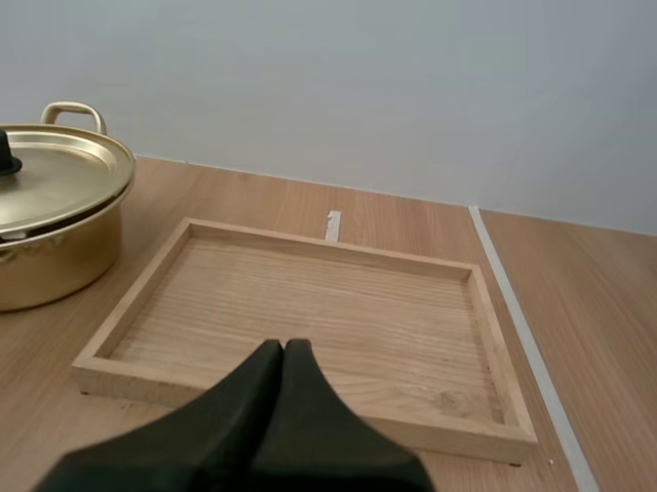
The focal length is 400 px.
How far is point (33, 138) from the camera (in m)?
0.329
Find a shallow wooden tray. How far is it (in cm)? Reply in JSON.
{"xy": [402, 328], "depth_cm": 29.5}
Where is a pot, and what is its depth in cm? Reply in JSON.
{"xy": [67, 176], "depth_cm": 28.6}
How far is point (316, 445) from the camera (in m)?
0.058
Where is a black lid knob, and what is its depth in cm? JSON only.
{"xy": [10, 164], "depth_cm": 27.1}
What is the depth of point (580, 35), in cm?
36.7
